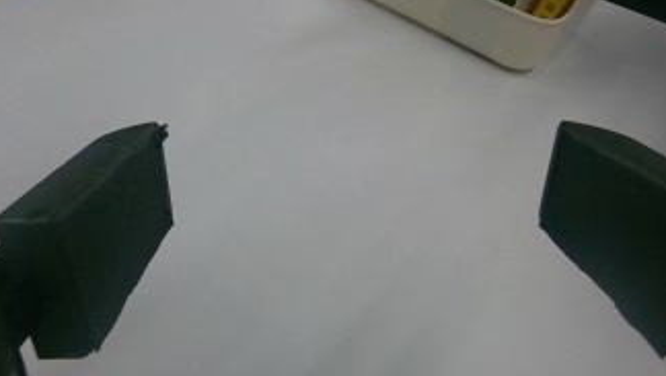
**Question:** dist the spot at pixel (93,292) to the spot at pixel (459,11)? [cm] A rough figure will do.
**Answer:** 35

**Question:** dist the spot at pixel (611,190) to the spot at pixel (194,72)? [cm] A rough figure will do.
**Answer:** 28

**Question:** dist the spot at pixel (181,325) to the spot at pixel (463,192)? [cm] A rough figure will do.
**Answer:** 17

**Question:** Please compare the spot at pixel (93,292) and the spot at pixel (323,118) and say which is nearer to the camera.
**Answer:** spot at pixel (93,292)

**Question:** Guess how far the spot at pixel (194,72) is from the lens. [cm] A rough figure will do.
**Answer:** 30

